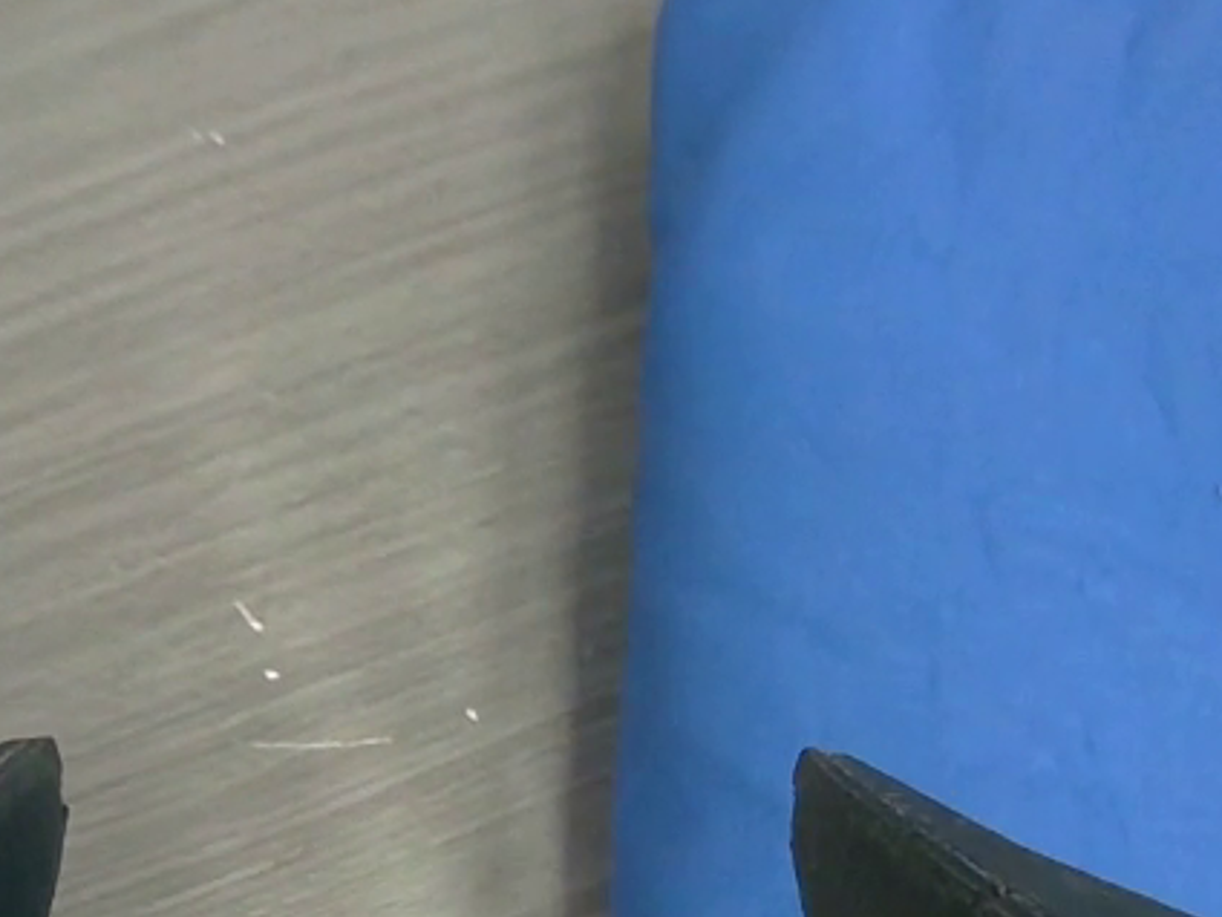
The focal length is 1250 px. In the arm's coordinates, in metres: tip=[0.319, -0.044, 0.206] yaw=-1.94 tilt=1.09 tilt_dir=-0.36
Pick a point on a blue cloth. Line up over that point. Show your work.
Blue cloth: at (1151, 402)
Going straight down, the gripper lands at: (438, 841)
Gap right in the image ≈ 0.159 m
Gap up in the image ≈ 0.091 m
Image right, in the arm's axes = (cos(yaw), sin(yaw)) = (cos(-1.94), sin(-1.94)) = (-0.361, -0.933)
Image up, in the arm's axes = (-sin(yaw), cos(yaw)) = (0.933, -0.361)
Move = gap right * image right + gap up * image up = 0.159 * (-0.361, -0.933) + 0.091 * (0.933, -0.361) = (0.028, -0.181) m
Target = tip + move = (0.319, -0.044) + (0.028, -0.181) = (0.347, -0.225) m
Length of the move = sqrt(0.028^2 + (-0.181)^2) = 0.183 m
Lined up before moving (within 0.02 m)? 0.183 >= 0.02, so no
